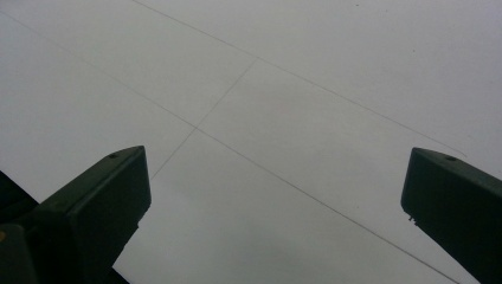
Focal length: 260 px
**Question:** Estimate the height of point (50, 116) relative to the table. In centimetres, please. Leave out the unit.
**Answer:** 0.0

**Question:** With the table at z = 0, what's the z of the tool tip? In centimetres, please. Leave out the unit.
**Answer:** 7.7

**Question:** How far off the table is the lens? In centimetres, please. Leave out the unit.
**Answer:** 17.9

